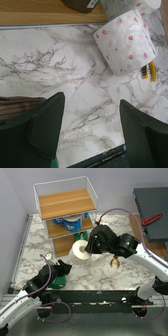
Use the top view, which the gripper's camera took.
Query: What lateral offset do the fingertips have to make up to be aligned with the pliers near (153, 72)?
a) right: 20 centimeters
b) left: 20 centimeters
Result: a
Query: Please estimate how far the pliers near (153, 72) lies ahead of the gripper tips along its pointing axis.
a) 25 centimeters
b) 98 centimeters
c) 50 centimeters
d) 13 centimeters
Result: a
